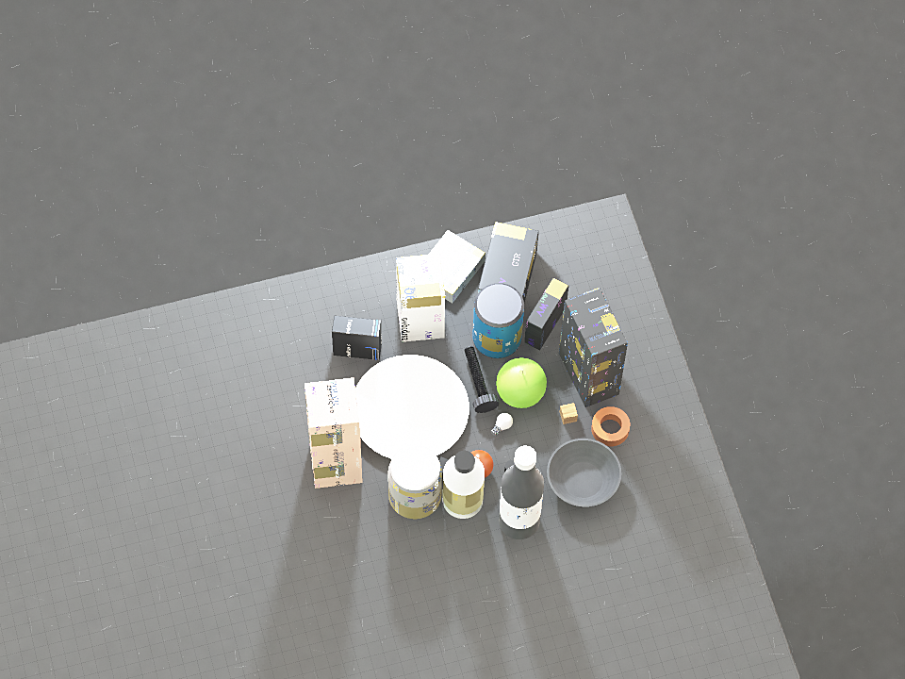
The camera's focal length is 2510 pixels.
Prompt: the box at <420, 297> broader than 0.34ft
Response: no

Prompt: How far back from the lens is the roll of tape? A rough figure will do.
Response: 12ft

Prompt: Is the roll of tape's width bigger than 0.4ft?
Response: no

